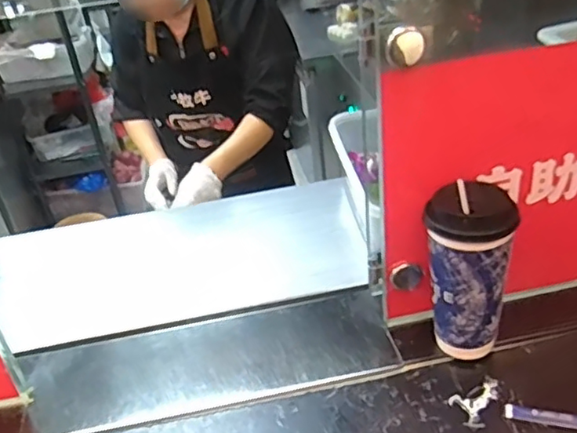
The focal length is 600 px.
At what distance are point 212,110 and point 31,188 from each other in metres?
1.656

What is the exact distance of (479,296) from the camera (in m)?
0.588

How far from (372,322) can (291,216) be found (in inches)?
11.80

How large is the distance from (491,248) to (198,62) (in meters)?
1.002

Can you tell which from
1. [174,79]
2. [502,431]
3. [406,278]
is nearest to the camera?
[502,431]

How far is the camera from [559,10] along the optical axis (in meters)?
1.291

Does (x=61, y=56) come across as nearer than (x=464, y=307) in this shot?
No

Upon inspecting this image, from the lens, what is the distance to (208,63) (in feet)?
4.527

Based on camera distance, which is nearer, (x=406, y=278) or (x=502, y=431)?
(x=502, y=431)

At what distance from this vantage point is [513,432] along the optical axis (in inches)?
22.58

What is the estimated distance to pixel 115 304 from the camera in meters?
0.984

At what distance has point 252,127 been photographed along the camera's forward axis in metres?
1.356

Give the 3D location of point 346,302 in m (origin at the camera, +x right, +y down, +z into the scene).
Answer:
(0.072, 0.107, 0.746)

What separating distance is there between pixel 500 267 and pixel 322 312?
0.773ft

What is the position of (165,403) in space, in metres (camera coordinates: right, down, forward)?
(-0.132, 0.200, 0.641)

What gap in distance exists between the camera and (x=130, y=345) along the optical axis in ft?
2.334

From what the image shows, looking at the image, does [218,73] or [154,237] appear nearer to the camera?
[154,237]

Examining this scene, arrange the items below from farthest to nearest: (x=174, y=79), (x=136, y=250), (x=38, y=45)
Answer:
(x=38, y=45)
(x=174, y=79)
(x=136, y=250)

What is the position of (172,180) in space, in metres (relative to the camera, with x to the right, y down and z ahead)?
(-0.277, -0.087, 1.425)

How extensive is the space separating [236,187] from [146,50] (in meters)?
0.411

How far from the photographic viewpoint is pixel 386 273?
0.668m

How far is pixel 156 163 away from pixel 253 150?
0.262 meters

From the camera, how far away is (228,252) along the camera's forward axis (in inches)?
38.89
